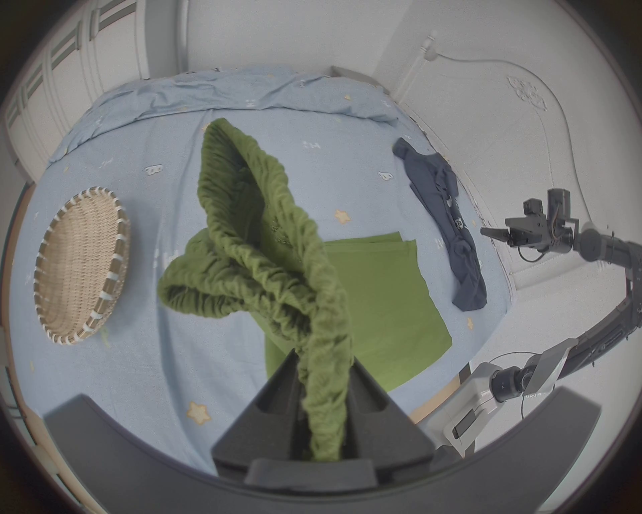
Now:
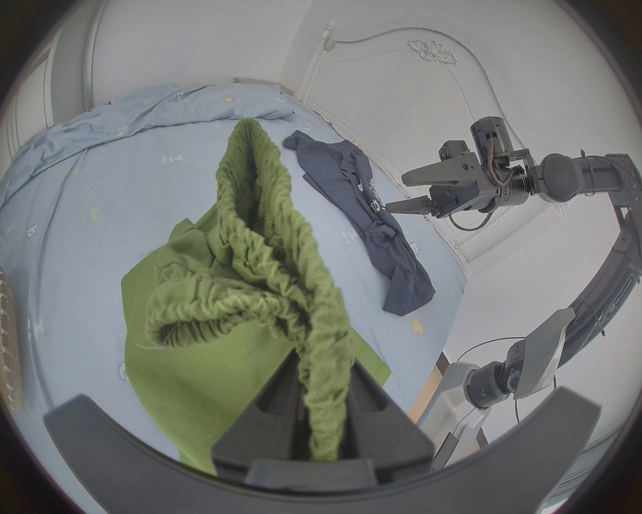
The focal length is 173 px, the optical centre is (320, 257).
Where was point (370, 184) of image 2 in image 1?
[456, 201]
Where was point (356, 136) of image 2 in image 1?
[447, 151]
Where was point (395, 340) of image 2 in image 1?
[455, 326]
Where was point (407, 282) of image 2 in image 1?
[473, 287]
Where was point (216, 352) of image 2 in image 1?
[363, 299]
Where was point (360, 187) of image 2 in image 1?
[449, 203]
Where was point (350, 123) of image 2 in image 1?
[443, 137]
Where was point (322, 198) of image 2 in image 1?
[423, 207]
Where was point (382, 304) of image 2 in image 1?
[452, 298]
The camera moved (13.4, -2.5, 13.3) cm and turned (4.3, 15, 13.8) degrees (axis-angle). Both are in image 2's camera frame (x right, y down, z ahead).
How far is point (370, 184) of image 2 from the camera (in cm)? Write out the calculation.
Same point in image 1: (456, 201)
Lens distortion: too large to triangulate
Estimated depth: about 54.5 cm
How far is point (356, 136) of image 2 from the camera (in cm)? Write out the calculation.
Same point in image 1: (447, 151)
Lens distortion: too large to triangulate
Estimated depth: about 74.9 cm
